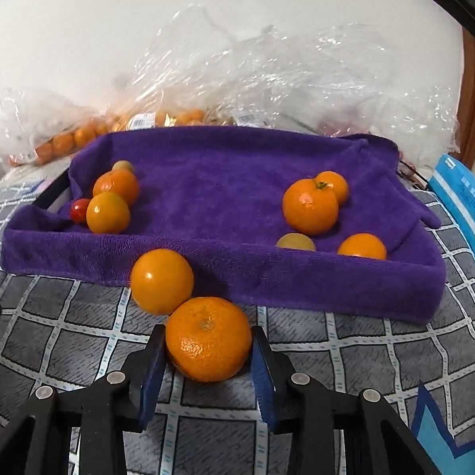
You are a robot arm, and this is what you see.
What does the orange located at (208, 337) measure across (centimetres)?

Around 3.8 centimetres across.

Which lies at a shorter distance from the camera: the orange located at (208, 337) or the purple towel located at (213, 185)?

Going with the orange.

